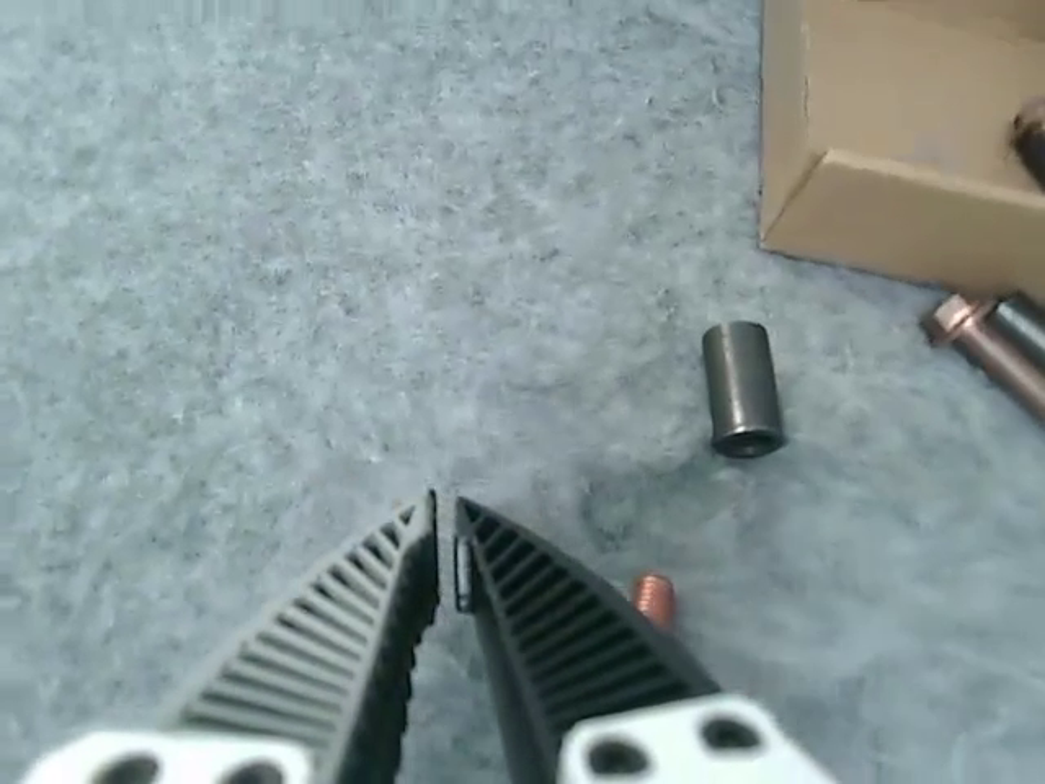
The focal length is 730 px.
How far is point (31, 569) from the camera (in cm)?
15.2
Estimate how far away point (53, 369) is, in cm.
16.9
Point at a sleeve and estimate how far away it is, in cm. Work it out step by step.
Pixel: (743, 391)
Edge pixels: (728, 322), (751, 457)
Apparent span = √((751 - 728)² + (457 - 322)²) = 137 px
Real span ≈ 3.4 cm
Depth = focal length × real span / apparent span = 730 × 3.4 / 137 = 18.1 cm
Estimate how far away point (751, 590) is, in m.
0.163
